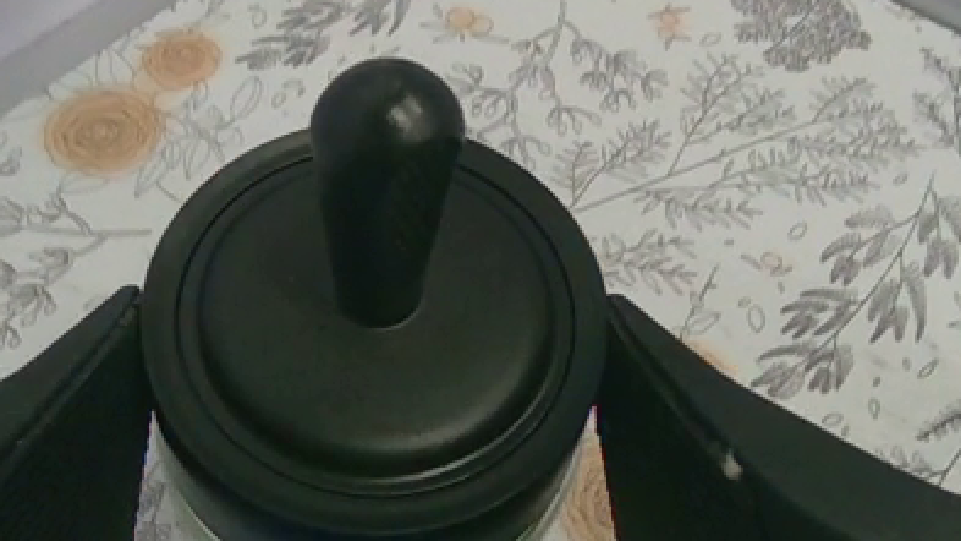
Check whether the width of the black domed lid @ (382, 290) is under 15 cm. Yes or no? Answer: Yes.
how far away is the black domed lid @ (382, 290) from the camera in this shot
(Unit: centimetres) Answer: About 12.4 cm.
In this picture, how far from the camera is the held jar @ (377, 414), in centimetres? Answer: About 12.4 cm.
